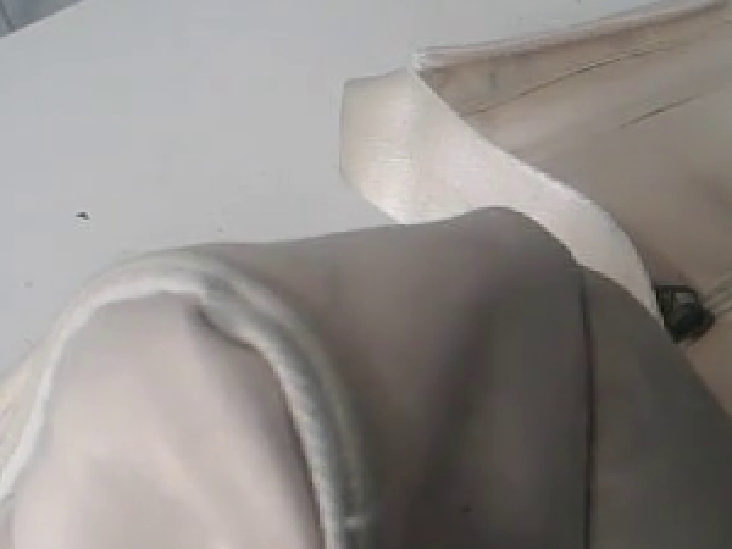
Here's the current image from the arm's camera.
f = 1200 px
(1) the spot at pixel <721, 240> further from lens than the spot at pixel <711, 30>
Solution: No.
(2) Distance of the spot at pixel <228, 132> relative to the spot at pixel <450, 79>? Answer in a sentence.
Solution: A string stretched from the spot at pixel <450, 79> to the spot at pixel <228, 132> would measure 9.0 centimeters.
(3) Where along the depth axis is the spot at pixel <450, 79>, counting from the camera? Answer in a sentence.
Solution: The spot at pixel <450, 79> appears at a camera distance of 40.0 centimeters.
